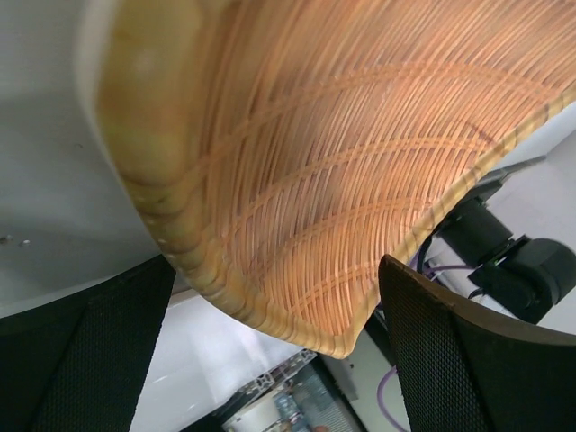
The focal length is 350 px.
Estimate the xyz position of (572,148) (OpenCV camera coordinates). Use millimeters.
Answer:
(465, -115, 571)

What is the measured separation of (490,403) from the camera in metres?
0.07

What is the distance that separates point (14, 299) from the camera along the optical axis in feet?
0.37

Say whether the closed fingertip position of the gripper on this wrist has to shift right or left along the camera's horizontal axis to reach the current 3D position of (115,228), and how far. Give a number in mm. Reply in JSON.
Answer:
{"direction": "left", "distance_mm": 50}

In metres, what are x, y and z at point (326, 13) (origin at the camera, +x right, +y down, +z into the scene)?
(0.010, -0.051, 0.088)

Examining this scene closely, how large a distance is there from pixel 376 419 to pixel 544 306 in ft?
13.25

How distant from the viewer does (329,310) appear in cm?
20.3

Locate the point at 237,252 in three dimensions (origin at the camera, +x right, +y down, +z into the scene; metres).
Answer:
(-0.018, 0.011, 0.122)

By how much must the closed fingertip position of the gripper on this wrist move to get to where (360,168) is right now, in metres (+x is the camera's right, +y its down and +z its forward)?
(0.041, -0.041, 0.020)

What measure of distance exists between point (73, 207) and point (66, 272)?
1.29 inches

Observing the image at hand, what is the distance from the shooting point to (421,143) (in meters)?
0.18

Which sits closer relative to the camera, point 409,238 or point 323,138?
point 323,138

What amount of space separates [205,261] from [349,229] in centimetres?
11.7

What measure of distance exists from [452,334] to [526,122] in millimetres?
155

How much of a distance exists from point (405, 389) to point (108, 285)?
3.82 inches

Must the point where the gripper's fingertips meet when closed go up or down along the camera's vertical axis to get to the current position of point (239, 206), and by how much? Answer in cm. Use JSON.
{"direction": "up", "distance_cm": 2.1}

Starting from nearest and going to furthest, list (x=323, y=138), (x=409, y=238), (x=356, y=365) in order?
1. (x=323, y=138)
2. (x=409, y=238)
3. (x=356, y=365)

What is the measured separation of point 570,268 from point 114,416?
434mm

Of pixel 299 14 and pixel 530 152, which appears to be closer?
pixel 299 14

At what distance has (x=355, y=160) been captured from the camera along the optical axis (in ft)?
0.53

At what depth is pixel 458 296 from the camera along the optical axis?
0.10m

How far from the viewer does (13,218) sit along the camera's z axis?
9.0 cm

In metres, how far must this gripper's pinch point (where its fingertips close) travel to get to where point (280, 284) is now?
0.02

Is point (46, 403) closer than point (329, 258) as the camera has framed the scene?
Yes

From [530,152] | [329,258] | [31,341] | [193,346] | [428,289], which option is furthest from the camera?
[530,152]

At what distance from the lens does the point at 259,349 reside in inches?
17.33

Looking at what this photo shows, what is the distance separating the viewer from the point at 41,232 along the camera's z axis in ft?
0.32
